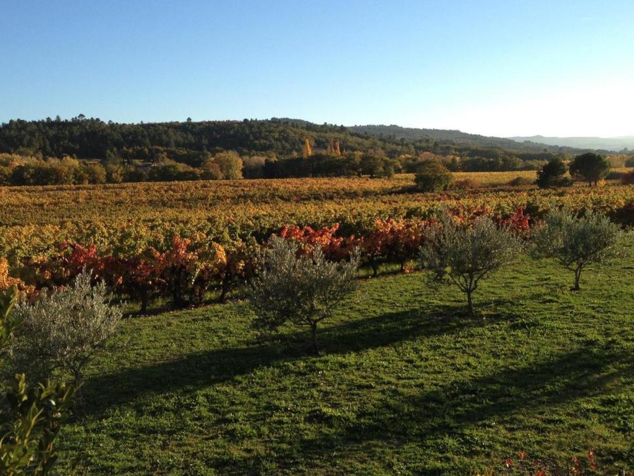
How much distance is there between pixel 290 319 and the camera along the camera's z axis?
514 inches

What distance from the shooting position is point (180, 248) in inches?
772

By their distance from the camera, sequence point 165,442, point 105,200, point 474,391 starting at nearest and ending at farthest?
point 165,442 → point 474,391 → point 105,200

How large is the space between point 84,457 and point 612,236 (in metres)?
17.4

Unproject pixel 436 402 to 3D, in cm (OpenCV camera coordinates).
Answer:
(239, 331, 1002)

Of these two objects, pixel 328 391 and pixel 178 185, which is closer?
pixel 328 391

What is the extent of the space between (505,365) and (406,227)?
47.6ft

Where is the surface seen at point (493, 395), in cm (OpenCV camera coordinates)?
(358, 320, 1018)

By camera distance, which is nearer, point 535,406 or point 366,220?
point 535,406

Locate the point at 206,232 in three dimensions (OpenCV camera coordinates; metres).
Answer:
(-5.99, -0.28, 26.00)

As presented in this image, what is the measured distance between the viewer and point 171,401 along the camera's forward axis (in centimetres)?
1050

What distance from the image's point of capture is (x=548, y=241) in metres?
18.2

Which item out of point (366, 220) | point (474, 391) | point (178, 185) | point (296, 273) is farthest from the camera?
point (178, 185)

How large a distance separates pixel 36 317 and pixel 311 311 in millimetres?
6361

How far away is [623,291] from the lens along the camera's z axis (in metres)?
17.9

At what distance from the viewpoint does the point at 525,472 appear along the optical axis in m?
7.48

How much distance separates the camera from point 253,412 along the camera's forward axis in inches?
389

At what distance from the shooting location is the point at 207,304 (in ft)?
66.8

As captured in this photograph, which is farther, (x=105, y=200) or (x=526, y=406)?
(x=105, y=200)

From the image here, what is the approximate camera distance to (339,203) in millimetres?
52531

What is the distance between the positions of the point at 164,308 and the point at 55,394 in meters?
18.4

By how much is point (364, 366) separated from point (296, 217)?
22.9 m

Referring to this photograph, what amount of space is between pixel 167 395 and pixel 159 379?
105cm
